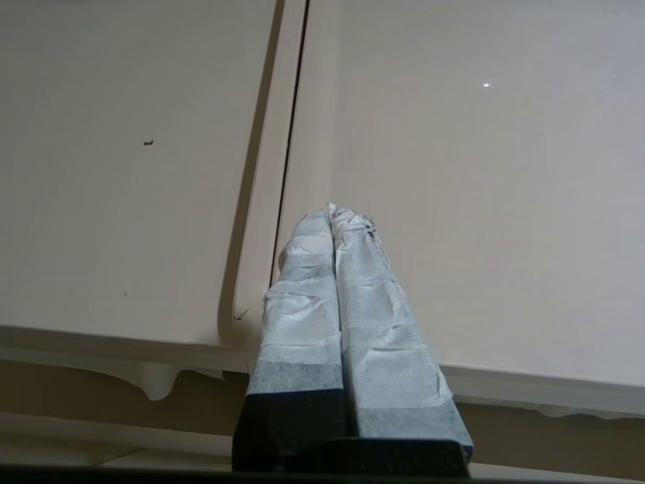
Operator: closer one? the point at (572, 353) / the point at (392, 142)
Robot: the point at (572, 353)
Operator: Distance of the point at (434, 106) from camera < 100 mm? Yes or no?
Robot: no
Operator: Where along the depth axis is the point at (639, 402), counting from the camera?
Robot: 236 mm
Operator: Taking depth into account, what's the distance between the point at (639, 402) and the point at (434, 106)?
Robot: 214 mm
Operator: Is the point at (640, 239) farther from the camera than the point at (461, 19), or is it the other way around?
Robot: the point at (461, 19)
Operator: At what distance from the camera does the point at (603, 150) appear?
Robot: 302 mm
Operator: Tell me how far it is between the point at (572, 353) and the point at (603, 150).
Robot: 154 mm
